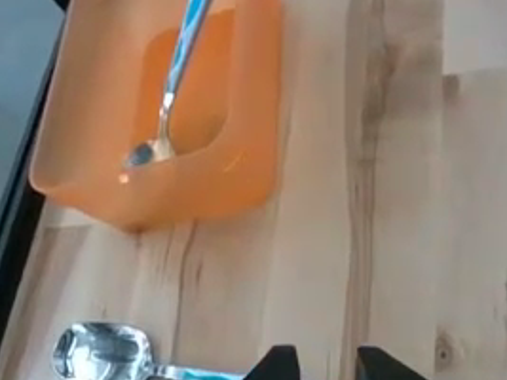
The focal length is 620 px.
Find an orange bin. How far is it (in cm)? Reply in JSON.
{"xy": [209, 183], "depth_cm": 32.0}
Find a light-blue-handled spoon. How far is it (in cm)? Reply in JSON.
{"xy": [103, 361], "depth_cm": 32.4}
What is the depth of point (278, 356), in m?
0.101
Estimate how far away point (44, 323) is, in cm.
38.2
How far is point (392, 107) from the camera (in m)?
0.338
